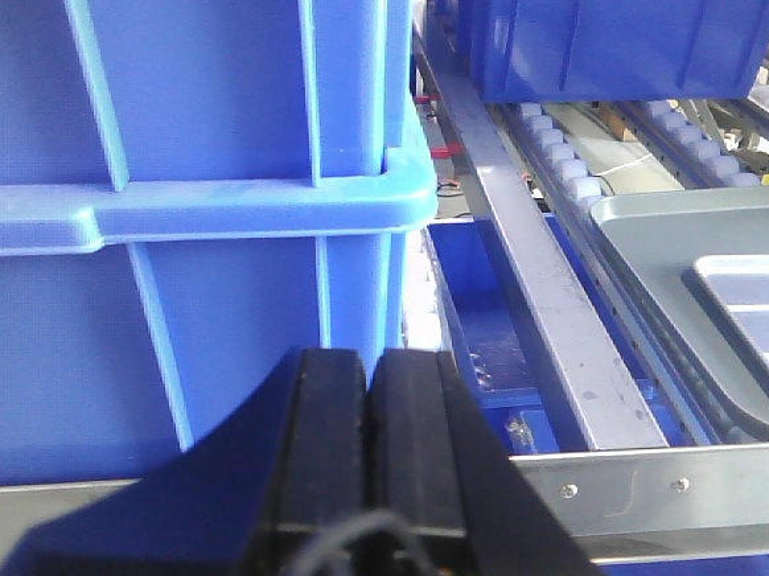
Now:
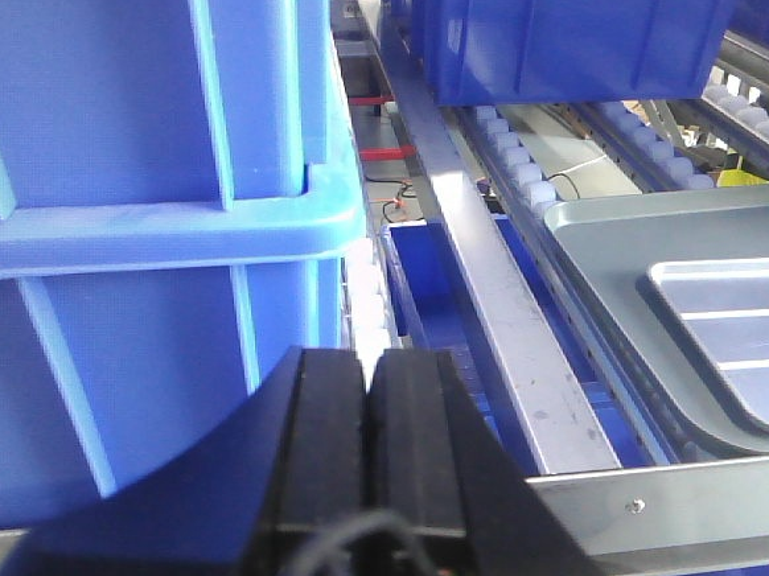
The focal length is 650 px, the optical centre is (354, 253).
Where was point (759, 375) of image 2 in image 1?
out of view
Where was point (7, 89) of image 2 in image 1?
[130, 72]
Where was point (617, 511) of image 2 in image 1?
[662, 489]
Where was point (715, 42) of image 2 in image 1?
[763, 44]
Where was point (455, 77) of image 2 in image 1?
[501, 75]
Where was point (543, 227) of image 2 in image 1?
[589, 221]
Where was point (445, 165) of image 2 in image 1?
[493, 160]
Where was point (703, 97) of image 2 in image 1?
[749, 97]
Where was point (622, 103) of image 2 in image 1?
[668, 102]
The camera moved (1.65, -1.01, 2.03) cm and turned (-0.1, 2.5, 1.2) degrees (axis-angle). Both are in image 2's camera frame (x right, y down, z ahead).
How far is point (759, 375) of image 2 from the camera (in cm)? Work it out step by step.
Match in image 1: out of view, so can't triangulate
Depth ≈ 35.9 cm
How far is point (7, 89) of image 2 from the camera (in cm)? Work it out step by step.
Match in image 1: (130, 72)
Lens distortion: small
Corrected for the turn = (130, 72) rotated by (0.1, -2.5, -1.2) degrees = (94, 73)
Disparity in x = 94 - 7 = 87 px
Pixels from centre = 94 - 354 = -260 px
Depth = (focal length * move right - pixels from centre * move ahead) / disparity = (650 * 1.65 - (-260) * 2.03) / 87 = (1072.5 - (-527.8)) / 87 = 1600.3 / 87 = 18.4 cm
